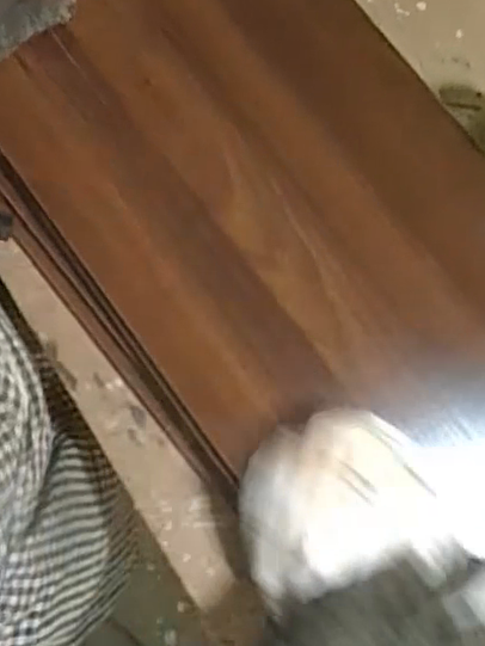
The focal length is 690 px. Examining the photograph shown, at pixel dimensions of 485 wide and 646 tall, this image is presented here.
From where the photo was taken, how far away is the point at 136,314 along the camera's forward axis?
0.521m

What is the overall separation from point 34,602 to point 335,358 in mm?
262

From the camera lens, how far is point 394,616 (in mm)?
474

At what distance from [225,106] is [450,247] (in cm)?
21.9

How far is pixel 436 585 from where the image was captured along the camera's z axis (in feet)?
1.615

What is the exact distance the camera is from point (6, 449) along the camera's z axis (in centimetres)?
37.5

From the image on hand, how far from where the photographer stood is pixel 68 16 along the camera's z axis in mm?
528

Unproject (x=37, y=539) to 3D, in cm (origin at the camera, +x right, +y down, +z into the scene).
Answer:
(-13.6, 14.1, 48.0)

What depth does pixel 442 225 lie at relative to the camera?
1.858 feet

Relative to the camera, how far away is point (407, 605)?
480 mm

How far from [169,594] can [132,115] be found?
1.030m

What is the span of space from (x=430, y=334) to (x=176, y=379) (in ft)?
0.671

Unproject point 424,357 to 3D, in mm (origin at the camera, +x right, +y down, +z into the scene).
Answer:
(143, 24, 550)

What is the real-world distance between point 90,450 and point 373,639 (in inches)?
11.08

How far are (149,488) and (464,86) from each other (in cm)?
44.1

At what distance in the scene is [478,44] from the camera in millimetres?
622

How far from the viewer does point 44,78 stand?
533mm

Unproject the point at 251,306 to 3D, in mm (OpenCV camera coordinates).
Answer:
(7, -15, 521)
